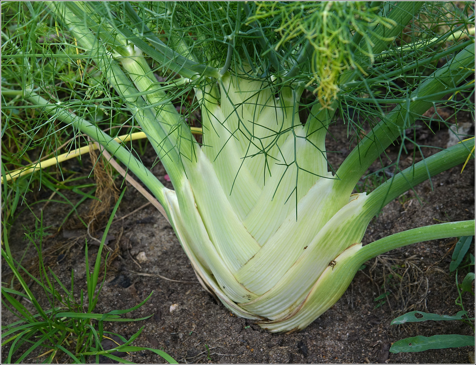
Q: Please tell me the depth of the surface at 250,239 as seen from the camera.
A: 358 millimetres
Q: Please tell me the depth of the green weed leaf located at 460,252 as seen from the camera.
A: 392 millimetres
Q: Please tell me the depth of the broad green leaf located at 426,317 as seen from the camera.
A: 345 millimetres
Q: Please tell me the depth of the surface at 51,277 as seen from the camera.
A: 442 millimetres
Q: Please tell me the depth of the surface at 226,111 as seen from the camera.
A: 358 millimetres
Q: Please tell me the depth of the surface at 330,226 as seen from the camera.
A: 343 millimetres
